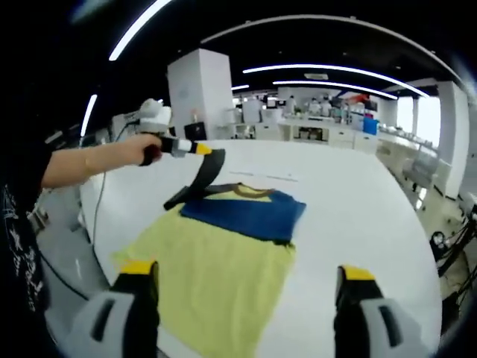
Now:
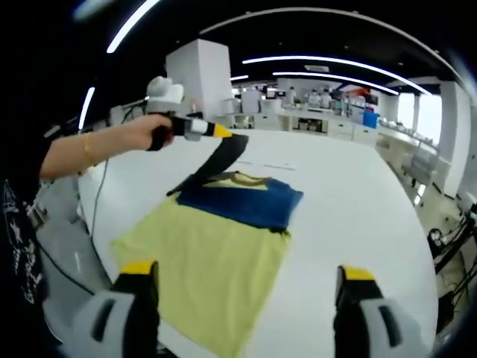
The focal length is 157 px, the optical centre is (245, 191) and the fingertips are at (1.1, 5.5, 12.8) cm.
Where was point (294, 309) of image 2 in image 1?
[299, 320]
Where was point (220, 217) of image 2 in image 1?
[223, 229]
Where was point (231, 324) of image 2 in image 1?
[236, 336]
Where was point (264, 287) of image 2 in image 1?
[270, 300]
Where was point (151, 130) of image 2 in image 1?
[143, 147]
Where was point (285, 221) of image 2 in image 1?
[289, 233]
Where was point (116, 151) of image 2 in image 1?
[113, 165]
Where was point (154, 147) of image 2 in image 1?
[146, 162]
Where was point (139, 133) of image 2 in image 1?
[133, 149]
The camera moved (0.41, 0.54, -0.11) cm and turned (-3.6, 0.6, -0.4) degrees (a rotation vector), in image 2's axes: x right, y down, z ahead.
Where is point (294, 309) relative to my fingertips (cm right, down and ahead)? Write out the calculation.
Match in image 1: (299, 320)
Lens distortion: too large to triangulate
Estimated depth ≈ 16.5 cm
Right of the camera ≈ 6.9 cm
Down from the camera ≈ 16.4 cm
Offset = (right, down, depth) - fingertips = (6.9, 16.4, 16.5) - (1.1, 5.5, 12.8) = (5.8, 10.9, 3.7) cm
Would closing now pinch that exact spot? no
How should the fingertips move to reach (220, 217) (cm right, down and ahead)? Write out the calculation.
Match in image 1: (223, 229)
Lens distortion: small
With the camera's turn undone = (223, 229) rotated by (3.6, -0.6, 0.4) degrees = (221, 219)
Shift in y = 219 - 217 = 2 px, too small to triangulate
Estimated depth ≈ 33.3 cm
Right of the camera = (x - centre x) * depth / focal length = (220 - 245) * 33.3 / 157 = -5.3 cm
Down from the camera = (y - centre y) * depth / focal length = (217 - 191) * 33.3 / 157 = 5.5 cm
Offset = (right, down, depth) - fingertips = (-5.3, 5.5, 33.3) - (1.1, 5.5, 12.8) = (-6.4, 0.0, 20.5) cm
Would closing now pinch that exact spot? no
